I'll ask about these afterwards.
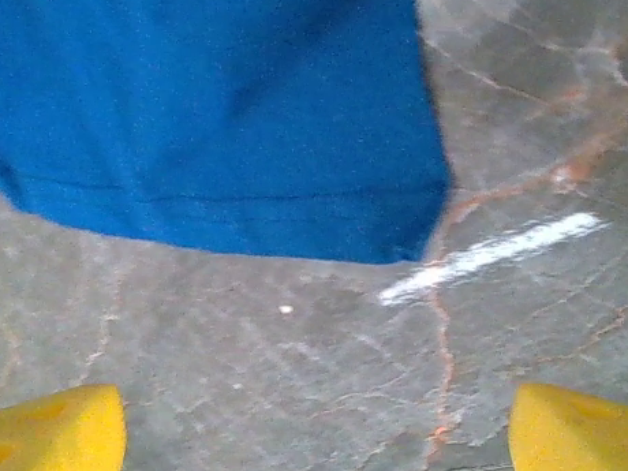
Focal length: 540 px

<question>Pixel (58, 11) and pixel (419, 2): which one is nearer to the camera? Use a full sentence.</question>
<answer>Of pixel (58, 11) and pixel (419, 2), nearest the camera position is pixel (419, 2).</answer>
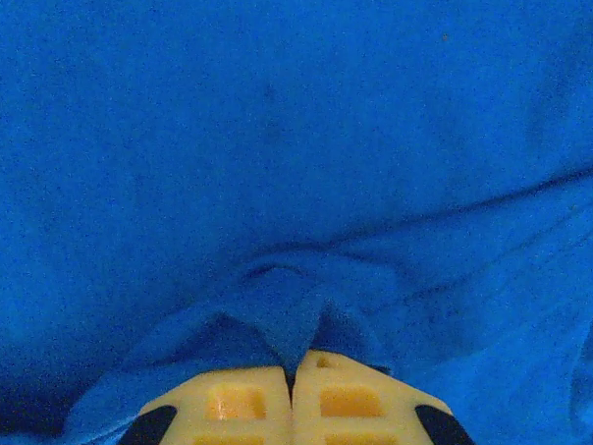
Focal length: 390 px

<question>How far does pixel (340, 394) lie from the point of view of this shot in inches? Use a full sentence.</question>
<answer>Seen from the camera, pixel (340, 394) lies at a depth of 2.8 inches.</answer>
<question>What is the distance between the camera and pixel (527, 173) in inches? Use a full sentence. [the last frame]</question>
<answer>The distance from the camera to pixel (527, 173) comes out to 4.3 inches.</answer>
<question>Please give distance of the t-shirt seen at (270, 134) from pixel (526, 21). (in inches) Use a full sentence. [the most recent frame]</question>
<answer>The distance of the t-shirt seen at (270, 134) from pixel (526, 21) is about 2.8 inches.</answer>
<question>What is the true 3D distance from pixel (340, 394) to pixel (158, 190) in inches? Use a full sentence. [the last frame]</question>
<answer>The direct distance between pixel (340, 394) and pixel (158, 190) works out to 2.6 inches.</answer>
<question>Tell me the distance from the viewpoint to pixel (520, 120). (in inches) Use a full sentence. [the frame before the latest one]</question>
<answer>Pixel (520, 120) is at a depth of 4.6 inches.</answer>
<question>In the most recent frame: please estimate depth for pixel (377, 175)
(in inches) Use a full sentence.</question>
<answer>The estimated depth of pixel (377, 175) from the camera is 4.2 inches.</answer>
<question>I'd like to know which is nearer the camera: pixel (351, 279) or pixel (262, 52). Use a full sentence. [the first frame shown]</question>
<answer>Looking at pixel (351, 279) and pixel (262, 52), what sits nearer the lens is pixel (262, 52).</answer>
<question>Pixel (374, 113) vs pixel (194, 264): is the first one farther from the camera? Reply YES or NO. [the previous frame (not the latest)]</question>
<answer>NO</answer>
